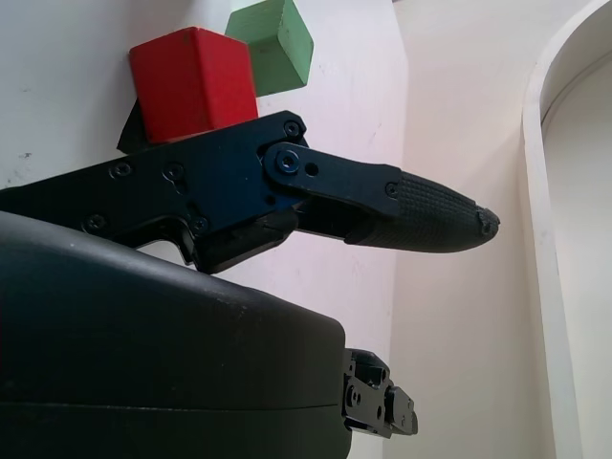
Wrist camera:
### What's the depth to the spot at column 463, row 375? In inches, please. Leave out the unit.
19.2

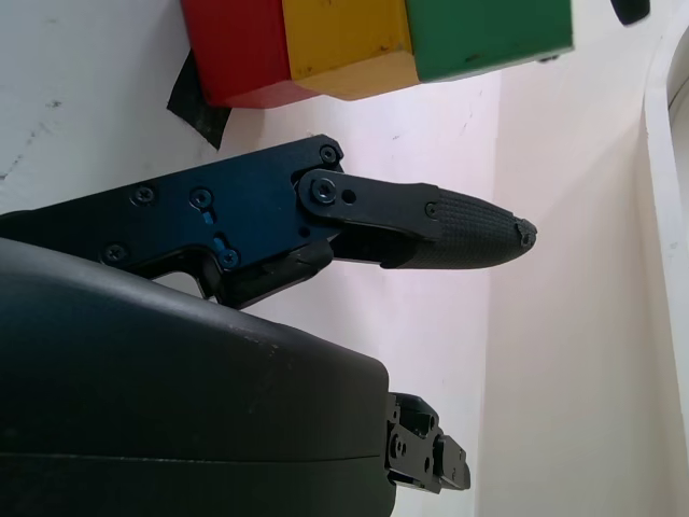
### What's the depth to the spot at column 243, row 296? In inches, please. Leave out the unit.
3.3

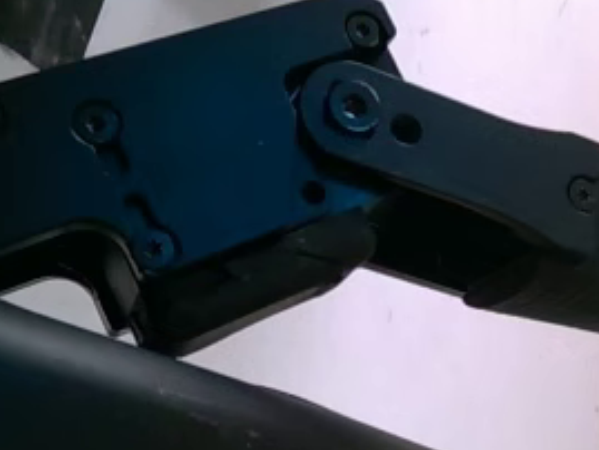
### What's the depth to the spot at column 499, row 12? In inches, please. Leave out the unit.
16.8

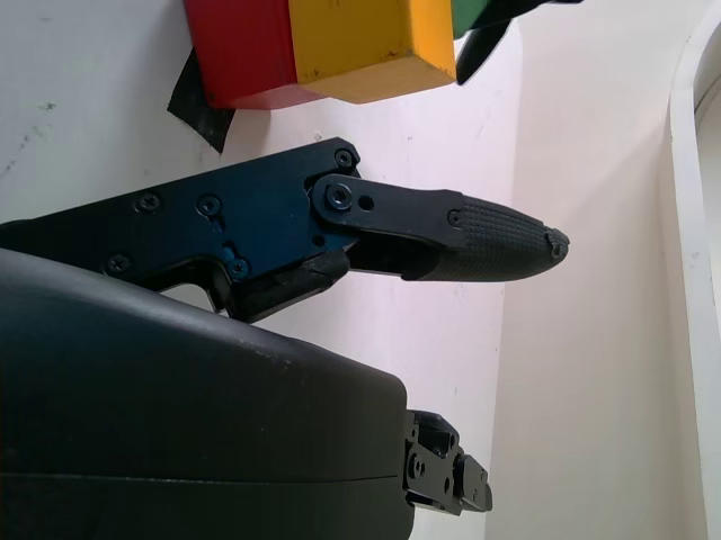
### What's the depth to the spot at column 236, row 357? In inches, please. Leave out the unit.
2.6

